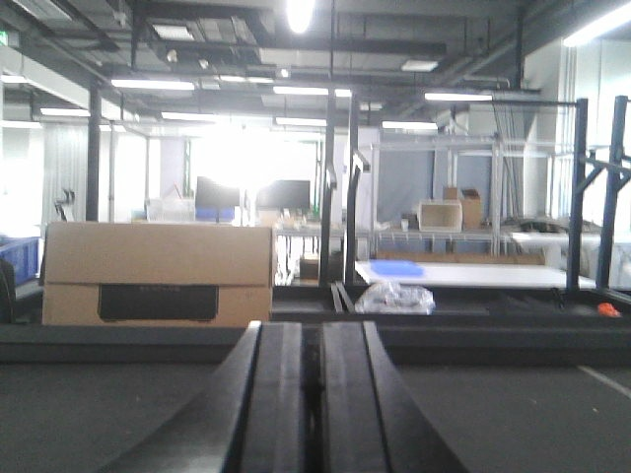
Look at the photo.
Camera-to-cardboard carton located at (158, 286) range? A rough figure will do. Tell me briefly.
Approximately 109 centimetres.
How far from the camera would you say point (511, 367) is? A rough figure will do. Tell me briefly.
Roughly 106 centimetres.
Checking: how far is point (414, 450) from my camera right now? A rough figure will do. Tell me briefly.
Somewhere near 7 centimetres.
